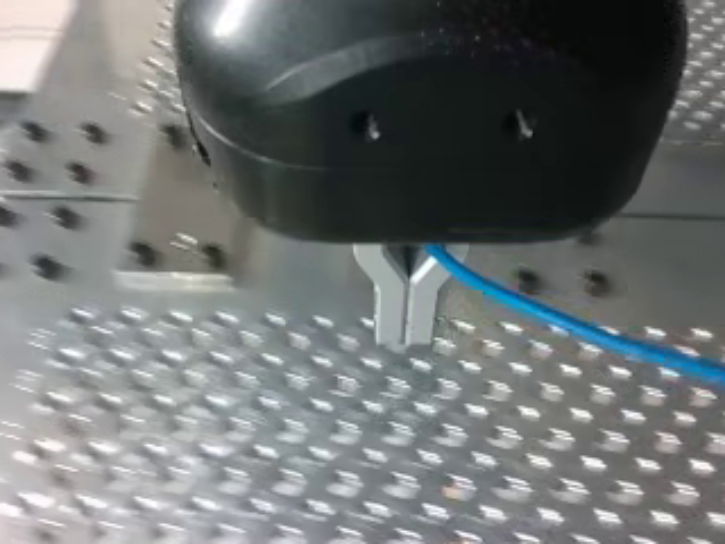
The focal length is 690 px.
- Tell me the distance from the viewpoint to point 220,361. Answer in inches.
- Depth: 10.8 inches.
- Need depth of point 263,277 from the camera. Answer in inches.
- About 12.0 inches from the camera.
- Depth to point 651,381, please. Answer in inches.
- Around 10.9 inches.
